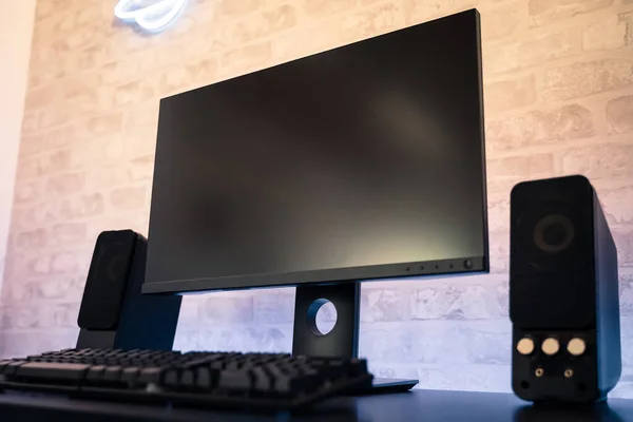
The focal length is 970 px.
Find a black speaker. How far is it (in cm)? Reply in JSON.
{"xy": [562, 292], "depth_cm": 115.4}
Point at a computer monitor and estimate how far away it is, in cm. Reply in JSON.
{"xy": [326, 172], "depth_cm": 138.4}
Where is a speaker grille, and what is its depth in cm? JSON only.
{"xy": [552, 254], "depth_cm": 117.4}
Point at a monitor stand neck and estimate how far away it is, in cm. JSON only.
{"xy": [340, 330], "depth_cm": 133.5}
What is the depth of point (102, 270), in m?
1.615
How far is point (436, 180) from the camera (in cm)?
127.9
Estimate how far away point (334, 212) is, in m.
1.357
